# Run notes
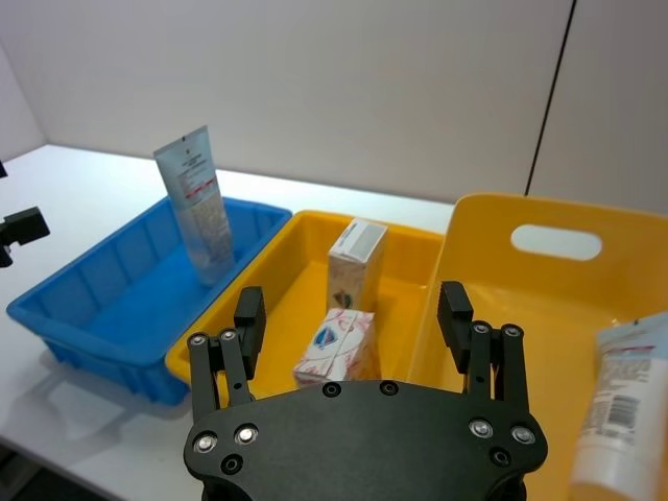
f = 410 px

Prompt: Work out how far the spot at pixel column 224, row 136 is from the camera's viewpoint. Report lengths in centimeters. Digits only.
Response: 65.6

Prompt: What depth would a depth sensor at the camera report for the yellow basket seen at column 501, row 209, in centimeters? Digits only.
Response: 39.6

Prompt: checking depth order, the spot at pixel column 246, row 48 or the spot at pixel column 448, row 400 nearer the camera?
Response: spot at pixel column 448, row 400

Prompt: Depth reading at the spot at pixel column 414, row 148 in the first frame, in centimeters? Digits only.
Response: 56.6

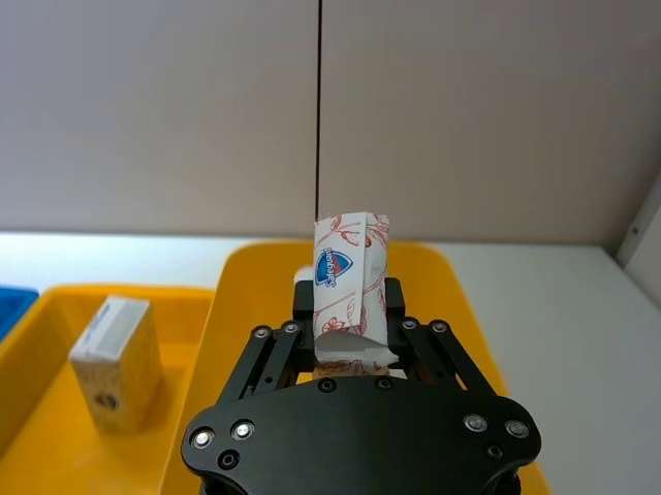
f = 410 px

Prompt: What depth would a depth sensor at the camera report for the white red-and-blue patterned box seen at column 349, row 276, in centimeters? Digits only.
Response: 14.8

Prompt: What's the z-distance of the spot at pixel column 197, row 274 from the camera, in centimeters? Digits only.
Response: 50.1

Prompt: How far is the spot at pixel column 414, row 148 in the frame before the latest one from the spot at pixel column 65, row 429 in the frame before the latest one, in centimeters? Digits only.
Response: 49.9

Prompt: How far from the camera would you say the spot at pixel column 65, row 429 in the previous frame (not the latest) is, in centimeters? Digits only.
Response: 34.6

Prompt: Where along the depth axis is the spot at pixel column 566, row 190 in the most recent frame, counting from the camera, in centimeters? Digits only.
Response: 52.4

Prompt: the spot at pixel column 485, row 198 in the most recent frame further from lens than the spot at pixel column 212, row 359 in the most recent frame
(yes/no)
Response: Yes

